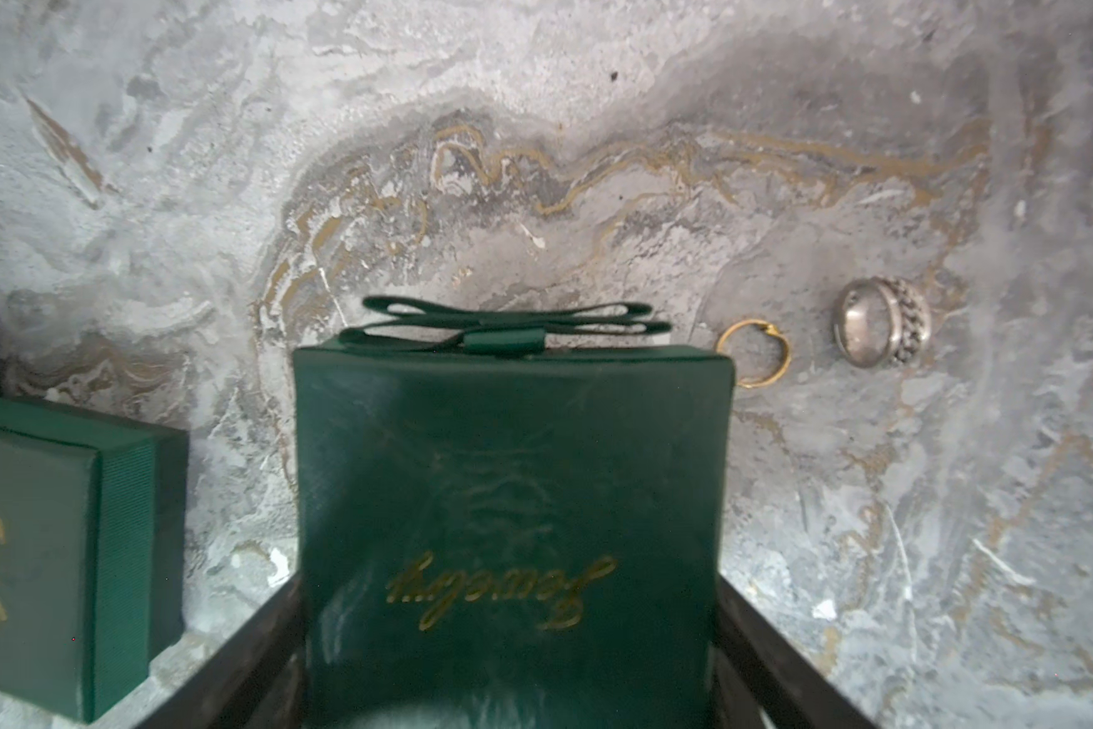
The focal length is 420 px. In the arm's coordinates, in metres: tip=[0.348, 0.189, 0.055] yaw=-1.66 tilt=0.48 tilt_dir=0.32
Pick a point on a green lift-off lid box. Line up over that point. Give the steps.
Green lift-off lid box: pixel (55, 532)
Spot straight below the gripper: (539, 508)
Error right in the image: about -0.147 m
Error up in the image: about -0.005 m
Image right, in the arm's axes = (cos(yaw), sin(yaw)) = (cos(-1.66), sin(-1.66)) = (-0.089, -0.996)
Image up, in the arm's axes = (-sin(yaw), cos(yaw)) = (0.996, -0.089)
Move = error right * image right + error up * image up = -0.147 * (-0.089, -0.996) + (-0.005) * (0.996, -0.089) = (0.008, 0.147) m
Goal = tip + move = (0.348, 0.189) + (0.008, 0.147) = (0.356, 0.336) m
Distance to move = sqrt(0.008^2 + 0.147^2) = 0.147 m
Already lined up (within 0.02 m)? 0.147 >= 0.02, so no
